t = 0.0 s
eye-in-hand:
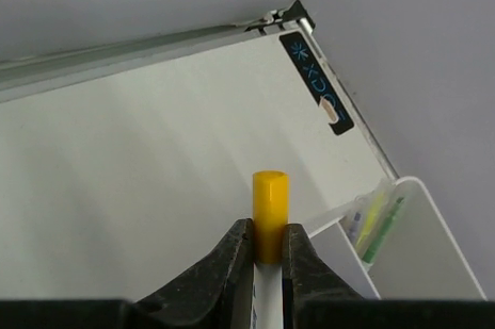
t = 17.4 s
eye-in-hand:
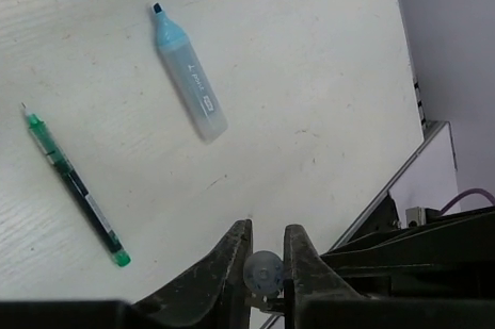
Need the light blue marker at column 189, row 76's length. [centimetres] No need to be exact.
Along its longest axis, the light blue marker at column 189, row 76 measures 11cm.
